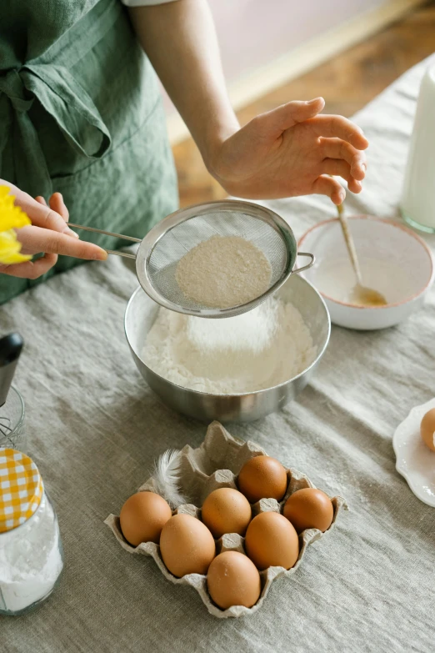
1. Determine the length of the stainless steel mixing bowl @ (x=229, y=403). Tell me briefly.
My estimate is 17.2 cm.
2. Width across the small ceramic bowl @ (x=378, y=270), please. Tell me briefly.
About 14.8 cm, judging by the image.
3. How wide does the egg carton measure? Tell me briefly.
Maybe 17.0 cm.
